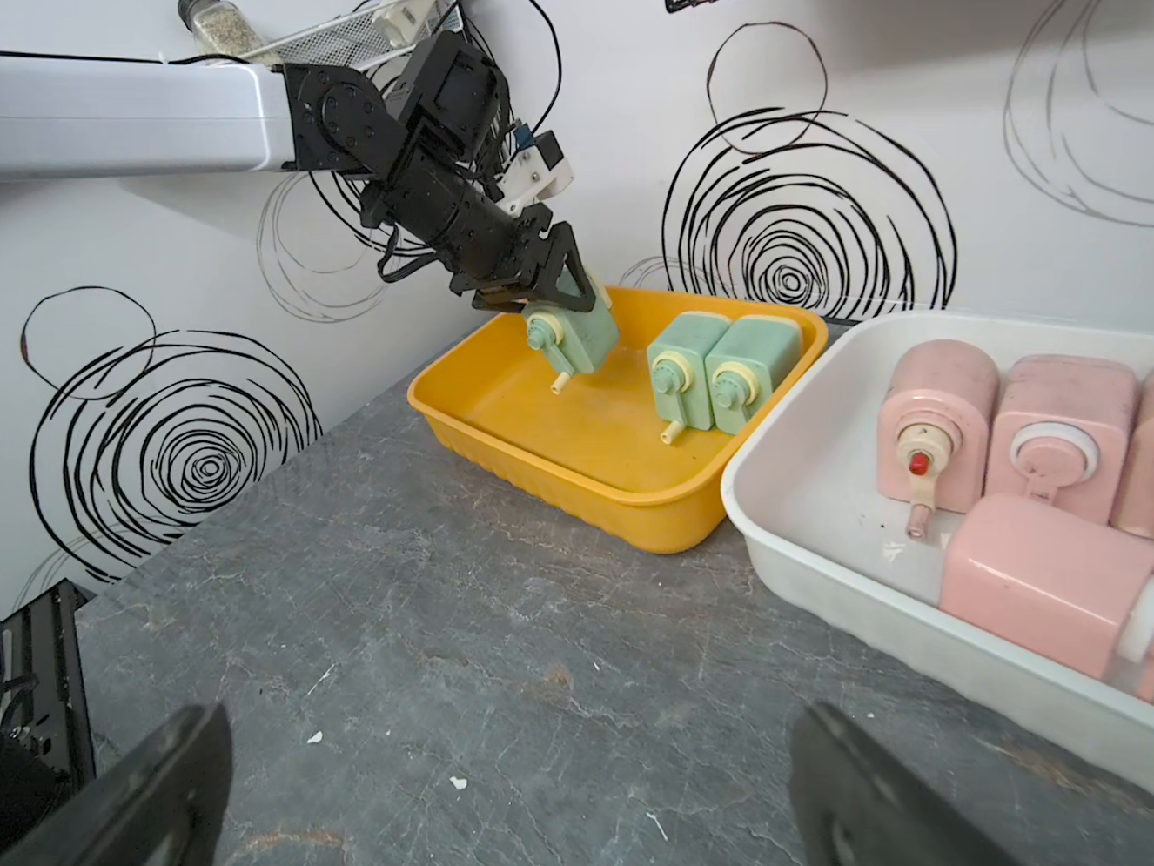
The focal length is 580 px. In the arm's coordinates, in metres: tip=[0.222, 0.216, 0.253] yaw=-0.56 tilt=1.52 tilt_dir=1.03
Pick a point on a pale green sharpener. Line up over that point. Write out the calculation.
Pale green sharpener: pixel (678, 352)
Where the gripper would land: below the picture
Offset right in the picture ≈ 0.092 m
Offset up in the picture ≈ 0.382 m
Picture right, in the arm's axes = (cos(yaw), sin(yaw)) = (cos(-0.56), sin(-0.56)) = (0.847, -0.531)
Picture up, in the arm's axes = (-sin(yaw), cos(yaw)) = (0.531, 0.847)
Move = offset right × picture right + offset up × picture up = 0.092 × (0.847, -0.531) + 0.382 × (0.531, 0.847) = (0.281, 0.275) m
Target = tip + move = (0.222, 0.216) + (0.281, 0.275) = (0.503, 0.491) m
Length of the move = √(0.281² + 0.275²) = 0.393 m
Lined up already (within 0.02 m)? 0.393 ≥ 0.02, so no
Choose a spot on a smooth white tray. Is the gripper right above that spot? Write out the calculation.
Smooth white tray: pixel (812, 498)
Where the gripper would land: below the picture
Offset right in the picture ≈ 0.145 m
Offset up in the picture ≈ 0.269 m
Picture right, in the arm's axes = (cos(yaw), sin(yaw)) = (cos(-0.56), sin(-0.56)) = (0.847, -0.531)
Picture up, in the arm's axes = (-sin(yaw), cos(yaw)) = (0.531, 0.847)
Move = offset right × picture right + offset up × picture up = 0.145 × (0.847, -0.531) + 0.269 × (0.531, 0.847) = (0.266, 0.151) m
Target = tip + move = (0.222, 0.216) + (0.266, 0.151) = (0.488, 0.367) m
Length of the move = √(0.266² + 0.151²) = 0.306 m
Lined up (within 0.02 m)? 0.306 ≥ 0.02, so no
